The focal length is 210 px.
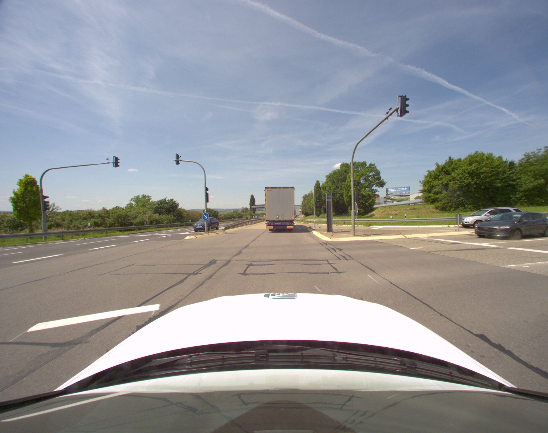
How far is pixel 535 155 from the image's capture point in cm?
3065

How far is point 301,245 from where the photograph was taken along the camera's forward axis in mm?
10105

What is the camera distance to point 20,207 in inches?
721

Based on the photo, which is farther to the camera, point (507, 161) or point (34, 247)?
point (507, 161)

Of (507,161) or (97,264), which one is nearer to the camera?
(97,264)

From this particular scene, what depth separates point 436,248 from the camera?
8971 millimetres

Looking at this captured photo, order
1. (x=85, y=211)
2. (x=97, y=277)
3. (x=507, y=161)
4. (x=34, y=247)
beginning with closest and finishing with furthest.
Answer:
1. (x=97, y=277)
2. (x=34, y=247)
3. (x=85, y=211)
4. (x=507, y=161)

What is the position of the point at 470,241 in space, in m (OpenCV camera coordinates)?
(10.05, 1.35, 10.69)

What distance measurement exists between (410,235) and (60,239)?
2784 cm

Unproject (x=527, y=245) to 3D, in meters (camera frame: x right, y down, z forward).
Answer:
(11.16, 1.32, 9.18)

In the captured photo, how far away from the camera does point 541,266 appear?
5.81 m

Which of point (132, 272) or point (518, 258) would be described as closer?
point (132, 272)

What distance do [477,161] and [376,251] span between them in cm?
3461

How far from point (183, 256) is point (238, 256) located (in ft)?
6.93

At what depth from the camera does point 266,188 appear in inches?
688

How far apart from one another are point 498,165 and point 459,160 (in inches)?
215

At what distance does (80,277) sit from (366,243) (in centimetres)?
1124

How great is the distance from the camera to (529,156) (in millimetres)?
30834

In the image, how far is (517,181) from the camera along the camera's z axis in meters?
30.7

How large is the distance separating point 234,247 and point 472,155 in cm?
3889

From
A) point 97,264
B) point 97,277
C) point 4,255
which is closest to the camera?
point 97,277

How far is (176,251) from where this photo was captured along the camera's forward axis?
353 inches

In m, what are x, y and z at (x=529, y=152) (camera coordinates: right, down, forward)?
(38.00, -9.43, 31.02)
